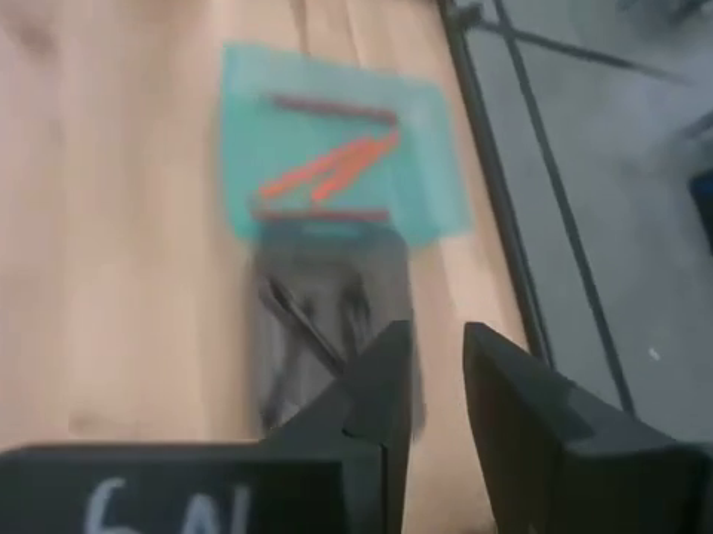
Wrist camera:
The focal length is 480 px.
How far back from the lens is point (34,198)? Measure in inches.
About 16.6 inches
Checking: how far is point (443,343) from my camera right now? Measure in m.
About 0.538 meters
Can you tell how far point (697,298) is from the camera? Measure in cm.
About 243.7 centimeters
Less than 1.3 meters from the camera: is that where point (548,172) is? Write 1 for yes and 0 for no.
0
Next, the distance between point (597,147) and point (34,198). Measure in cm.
About 264.8 centimeters
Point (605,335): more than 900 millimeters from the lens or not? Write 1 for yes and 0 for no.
1
